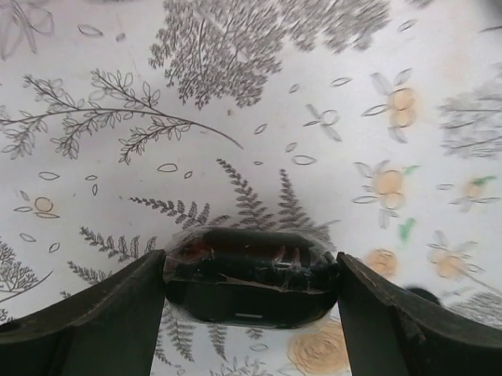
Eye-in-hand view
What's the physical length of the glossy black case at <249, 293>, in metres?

about 0.063 m

